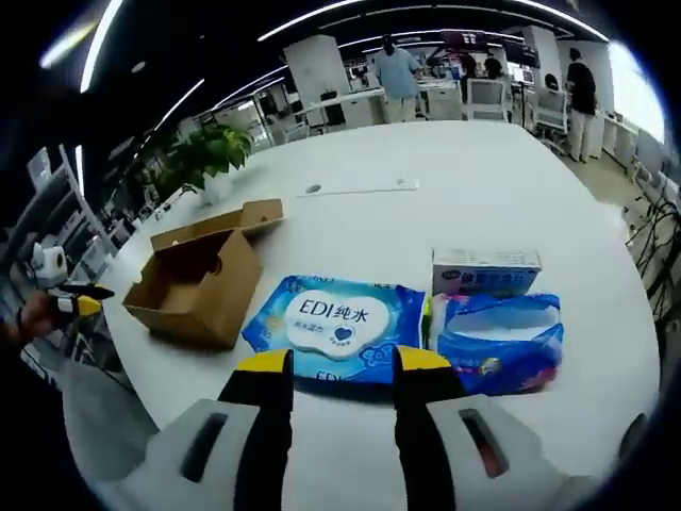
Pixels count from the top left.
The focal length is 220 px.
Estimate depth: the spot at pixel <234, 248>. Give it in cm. Approx. 29.8 centimetres.
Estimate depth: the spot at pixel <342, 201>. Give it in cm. Approx. 45.2 centimetres.
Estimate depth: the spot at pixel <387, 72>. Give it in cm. Approx. 184.6 centimetres.
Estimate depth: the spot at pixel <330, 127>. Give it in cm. Approx. 386.5 centimetres.
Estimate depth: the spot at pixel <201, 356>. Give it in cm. Approx. 26.3 centimetres.
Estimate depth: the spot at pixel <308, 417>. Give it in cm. Approx. 17.8 centimetres.
